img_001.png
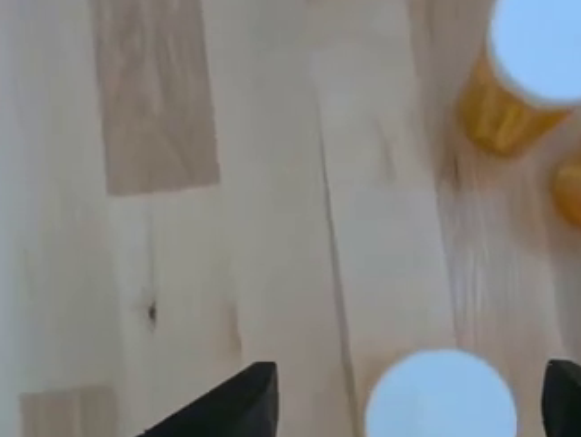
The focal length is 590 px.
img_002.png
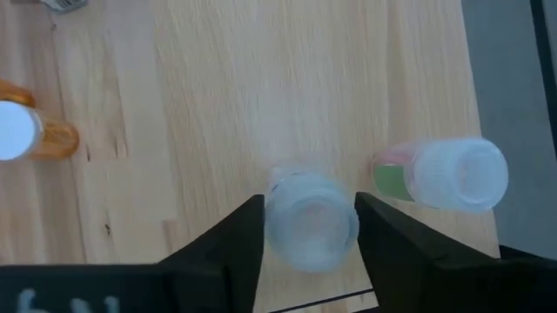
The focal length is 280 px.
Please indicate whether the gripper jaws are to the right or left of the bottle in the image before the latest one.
Left
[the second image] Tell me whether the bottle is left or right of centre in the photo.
Left
